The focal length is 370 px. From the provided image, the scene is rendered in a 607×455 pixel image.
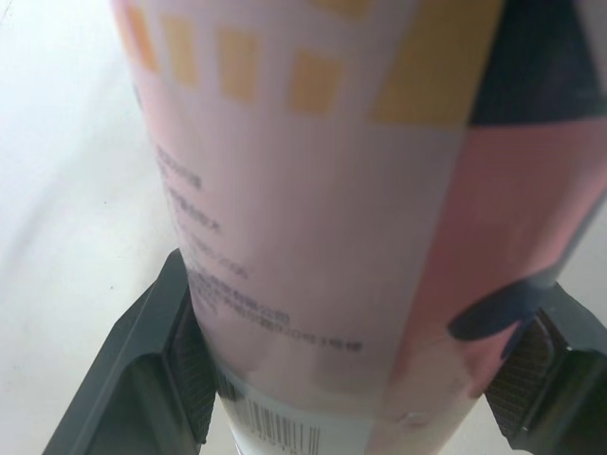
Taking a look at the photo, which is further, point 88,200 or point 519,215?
point 88,200

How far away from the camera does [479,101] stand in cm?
3.7

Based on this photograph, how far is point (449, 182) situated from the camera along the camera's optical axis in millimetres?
41

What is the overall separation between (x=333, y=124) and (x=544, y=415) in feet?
0.196

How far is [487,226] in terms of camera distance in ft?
0.146

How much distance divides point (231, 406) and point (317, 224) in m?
0.044

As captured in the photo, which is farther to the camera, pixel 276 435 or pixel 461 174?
pixel 276 435

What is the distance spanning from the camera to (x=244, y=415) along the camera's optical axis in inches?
2.56

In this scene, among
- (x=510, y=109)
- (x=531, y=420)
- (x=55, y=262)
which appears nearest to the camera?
(x=510, y=109)

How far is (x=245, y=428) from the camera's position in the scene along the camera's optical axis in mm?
68

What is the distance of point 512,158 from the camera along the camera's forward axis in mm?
41

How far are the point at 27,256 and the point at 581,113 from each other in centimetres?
21.7

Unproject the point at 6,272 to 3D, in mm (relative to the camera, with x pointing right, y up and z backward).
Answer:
(-145, -24, -177)

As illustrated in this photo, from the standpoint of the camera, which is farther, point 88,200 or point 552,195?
point 88,200

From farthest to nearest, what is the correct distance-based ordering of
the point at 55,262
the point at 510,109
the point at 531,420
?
1. the point at 55,262
2. the point at 531,420
3. the point at 510,109

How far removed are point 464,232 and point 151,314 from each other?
1.97 inches

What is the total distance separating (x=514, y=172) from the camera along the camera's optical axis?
42mm

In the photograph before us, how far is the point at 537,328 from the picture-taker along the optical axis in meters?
0.060

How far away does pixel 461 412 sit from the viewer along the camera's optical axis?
6.6 centimetres

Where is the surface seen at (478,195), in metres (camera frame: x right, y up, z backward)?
(0.020, 0.003, -0.042)

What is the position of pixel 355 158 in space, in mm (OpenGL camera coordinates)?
(5, 7, -39)
